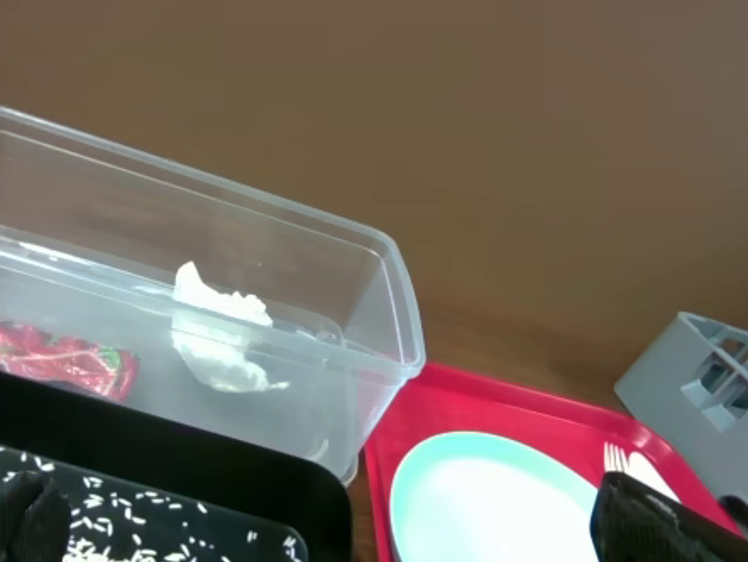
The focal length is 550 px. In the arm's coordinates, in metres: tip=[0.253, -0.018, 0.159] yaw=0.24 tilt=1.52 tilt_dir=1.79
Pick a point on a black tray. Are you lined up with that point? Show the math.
Black tray: pixel (241, 490)
Where the gripper would land, going straight down: below the picture
Gap right in the picture ≈ 0.006 m
Gap up in the picture ≈ 0.137 m
Picture right, in the arm's axes = (cos(yaw), sin(yaw)) = (cos(0.24), sin(0.24)) = (0.971, 0.238)
Picture up, in the arm's axes = (-sin(yaw), cos(yaw)) = (-0.238, 0.971)
Move = gap right × picture right + gap up × picture up = 0.006 × (0.971, 0.238) + 0.137 × (-0.238, 0.971) = (-0.027, 0.134) m
New position = tip + move = (0.253, -0.018) + (-0.027, 0.134) = (0.226, 0.116) m
Distance to move = √((-0.027)² + 0.134²) = 0.137 m
Lined up (within 0.02 m)? 0.137 ≥ 0.02, so no
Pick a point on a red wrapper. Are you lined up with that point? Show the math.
Red wrapper: pixel (61, 361)
Where the gripper would land, going straight down: below the picture
Gap right in the picture ≈ -0.112 m
Gap up in the picture ≈ 0.195 m
Picture right, in the arm's axes = (cos(yaw), sin(yaw)) = (cos(0.24), sin(0.24)) = (0.971, 0.238)
Picture up, in the arm's axes = (-sin(yaw), cos(yaw)) = (-0.238, 0.971)
Move = gap right × picture right + gap up × picture up = -0.112 × (0.971, 0.238) + 0.195 × (-0.238, 0.971) = (-0.155, 0.163) m
New position = tip + move = (0.253, -0.018) + (-0.155, 0.163) = (0.098, 0.145) m
Distance to move = √((-0.155)² + 0.163²) = 0.225 m
Lined up (within 0.02 m)? 0.225 ≥ 0.02, so no
